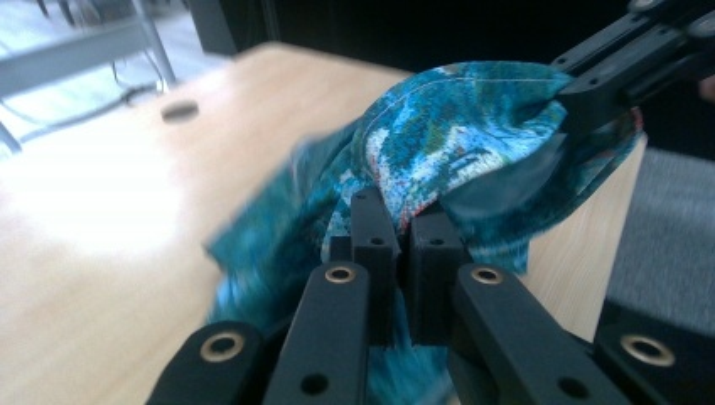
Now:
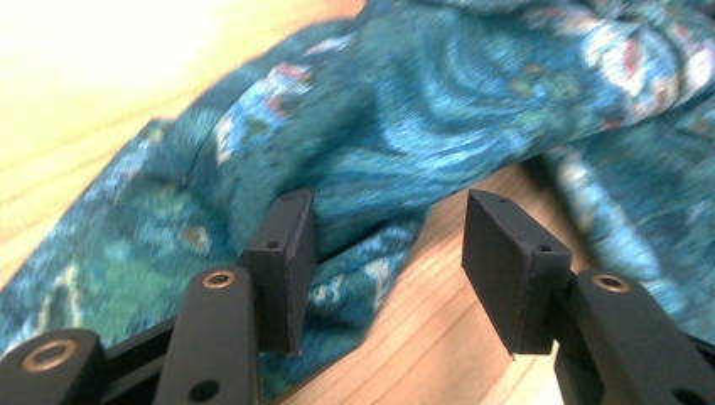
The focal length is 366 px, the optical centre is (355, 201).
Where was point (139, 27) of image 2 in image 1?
[116, 322]
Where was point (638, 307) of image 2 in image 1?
on the gripper
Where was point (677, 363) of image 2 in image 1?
on the gripper
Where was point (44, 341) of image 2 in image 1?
on the gripper
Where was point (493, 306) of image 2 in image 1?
on the gripper
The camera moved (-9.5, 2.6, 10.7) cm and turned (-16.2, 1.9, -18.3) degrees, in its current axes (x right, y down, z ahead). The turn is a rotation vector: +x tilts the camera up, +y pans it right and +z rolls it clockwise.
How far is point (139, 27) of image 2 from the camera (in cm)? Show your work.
In image 1: (116, 322)
Lens distortion: small
With the camera's turn undone = (116, 322) rotated by (16.2, -1.9, 18.3) degrees = (94, 136)
Shift in y = 136 - 27 = 109 px
Pixels from centre = 136 - 201 = -65 px
Depth = (focal length * move down - pixels from centre * move ahead) / shift = (366 * 2.6 - (-65) * 10.7) / 109 = (951.6 - (-695.5)) / 109 = 1647.1 / 109 = 15.1 cm
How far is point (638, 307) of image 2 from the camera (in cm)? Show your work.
In image 1: it moves with the camera, so can't triangulate
Depth by eye ~ 5.8 cm
